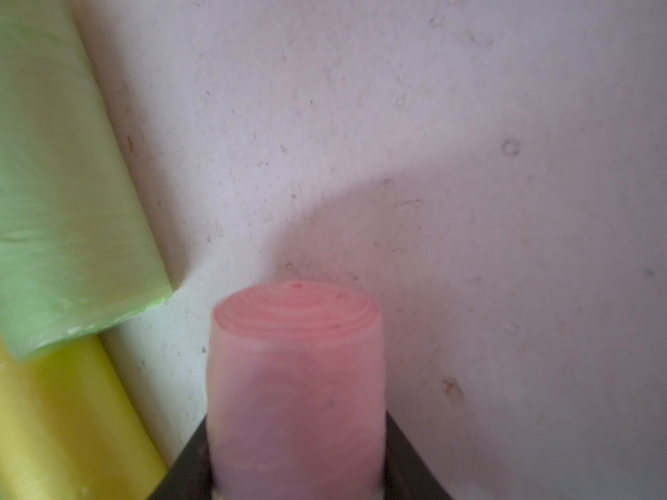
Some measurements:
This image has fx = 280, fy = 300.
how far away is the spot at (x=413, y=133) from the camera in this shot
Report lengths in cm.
9.2
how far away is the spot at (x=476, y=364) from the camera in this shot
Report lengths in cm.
9.4
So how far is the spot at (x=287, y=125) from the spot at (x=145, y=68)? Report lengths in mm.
68
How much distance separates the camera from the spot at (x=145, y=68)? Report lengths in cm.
10.6
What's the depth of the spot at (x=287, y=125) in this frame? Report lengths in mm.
98
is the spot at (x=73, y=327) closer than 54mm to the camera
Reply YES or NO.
NO
